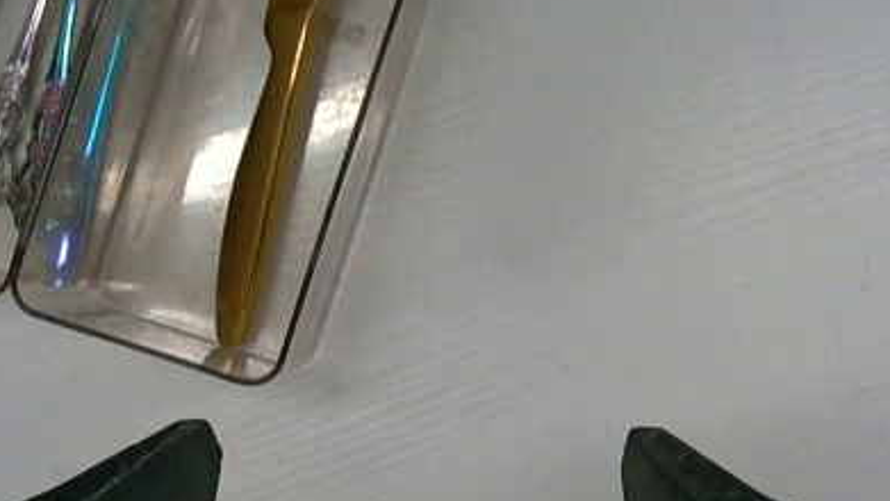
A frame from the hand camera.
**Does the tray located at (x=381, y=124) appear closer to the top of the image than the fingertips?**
yes

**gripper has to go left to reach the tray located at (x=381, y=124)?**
yes

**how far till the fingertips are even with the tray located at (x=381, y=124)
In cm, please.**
16.4 cm

